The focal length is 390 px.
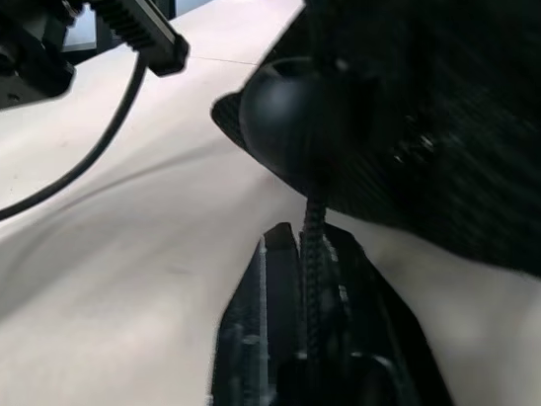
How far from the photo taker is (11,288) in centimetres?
16.2

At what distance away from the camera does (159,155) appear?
218 mm

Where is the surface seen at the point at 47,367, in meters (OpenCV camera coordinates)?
(-0.072, 0.054, 0.123)

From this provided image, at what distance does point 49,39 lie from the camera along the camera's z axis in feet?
0.281

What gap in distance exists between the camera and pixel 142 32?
11.2 centimetres

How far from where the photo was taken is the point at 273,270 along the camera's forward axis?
73mm

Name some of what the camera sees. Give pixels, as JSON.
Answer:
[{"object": "thin cord", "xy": [313, 238]}, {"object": "round toggle", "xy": [279, 125]}]

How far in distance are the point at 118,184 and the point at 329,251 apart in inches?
6.32

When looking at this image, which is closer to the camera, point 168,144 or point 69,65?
point 69,65

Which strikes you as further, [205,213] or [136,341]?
[205,213]

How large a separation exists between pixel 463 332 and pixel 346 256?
4.4 cm

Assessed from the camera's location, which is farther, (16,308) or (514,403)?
(16,308)

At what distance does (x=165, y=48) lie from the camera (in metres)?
0.119

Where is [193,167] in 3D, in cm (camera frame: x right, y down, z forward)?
(-4.0, -1.8, 20.0)

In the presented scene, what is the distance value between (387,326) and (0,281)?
0.175m

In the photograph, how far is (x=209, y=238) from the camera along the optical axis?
151 mm

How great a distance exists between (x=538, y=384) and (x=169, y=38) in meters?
0.131

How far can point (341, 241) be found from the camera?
7.8 centimetres
